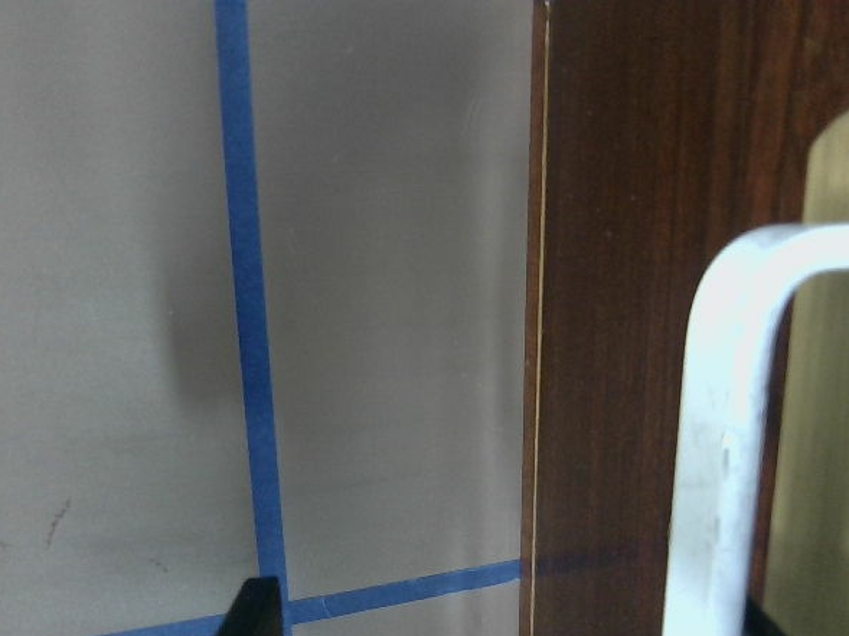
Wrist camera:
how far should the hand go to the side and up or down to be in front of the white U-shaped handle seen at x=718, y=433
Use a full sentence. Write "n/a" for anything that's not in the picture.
Along its own axes, the gripper should go toward the white U-shaped handle seen at x=718, y=433 by 41 mm to the right and 46 mm up.
